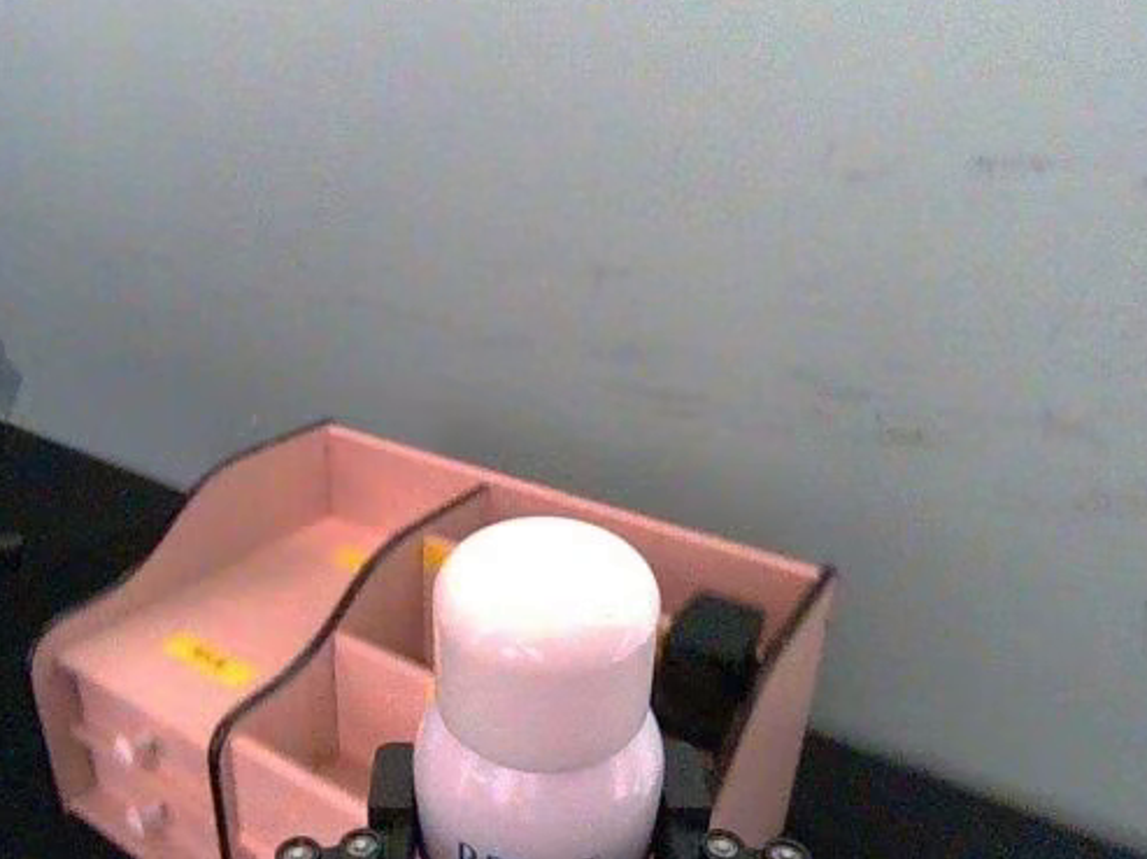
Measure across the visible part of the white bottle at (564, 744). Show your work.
True span ≈ 3.8 cm
Edges: (417, 747), (659, 743)
Apparent span = sqrt((659 - 417)^2 + (747 - 743)^2) = 242 px
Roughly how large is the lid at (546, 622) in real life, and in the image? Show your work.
True span ≈ 3.7 cm
Edges: (546, 517), (546, 769)
Apparent span = 769 - 517 = 252 px
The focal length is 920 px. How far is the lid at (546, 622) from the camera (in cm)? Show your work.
Depth = focal length * true span / apparent span = 920 * 3.7 / 252 = 13.5 cm
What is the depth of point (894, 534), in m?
0.442
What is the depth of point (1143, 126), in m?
0.339
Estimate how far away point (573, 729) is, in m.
0.129
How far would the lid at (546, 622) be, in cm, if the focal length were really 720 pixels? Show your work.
Depth = focal length * true span / apparent span = 720 * 3.7 / 252 = 10.6 cm
